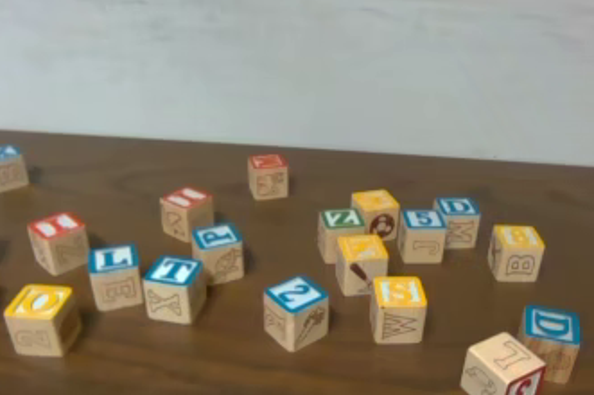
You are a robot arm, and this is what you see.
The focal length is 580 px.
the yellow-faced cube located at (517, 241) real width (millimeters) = 37
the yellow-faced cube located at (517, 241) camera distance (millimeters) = 408
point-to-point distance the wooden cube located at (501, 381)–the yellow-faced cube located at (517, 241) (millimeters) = 137
